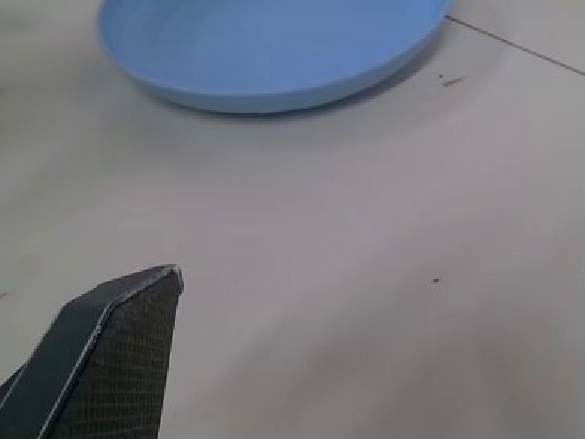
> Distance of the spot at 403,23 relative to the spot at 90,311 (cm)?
30 centimeters
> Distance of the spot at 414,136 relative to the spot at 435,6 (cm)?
9 centimeters
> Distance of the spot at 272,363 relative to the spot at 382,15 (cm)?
23 centimeters
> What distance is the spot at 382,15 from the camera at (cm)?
35 centimeters
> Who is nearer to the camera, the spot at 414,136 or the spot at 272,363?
The spot at 272,363
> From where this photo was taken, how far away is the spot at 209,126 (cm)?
30 centimeters
